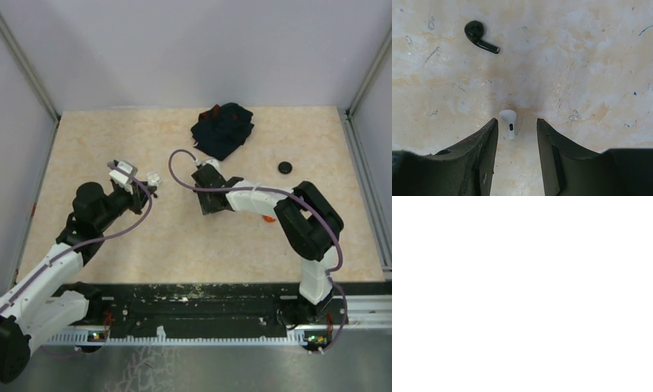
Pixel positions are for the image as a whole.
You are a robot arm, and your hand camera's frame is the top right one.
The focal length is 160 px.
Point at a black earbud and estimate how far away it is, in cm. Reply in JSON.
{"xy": [479, 36], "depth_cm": 13.2}
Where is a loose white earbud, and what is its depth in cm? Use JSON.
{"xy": [509, 124], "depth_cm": 15.9}
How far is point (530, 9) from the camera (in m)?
0.132
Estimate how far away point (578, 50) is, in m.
0.142
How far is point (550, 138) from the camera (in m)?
0.094
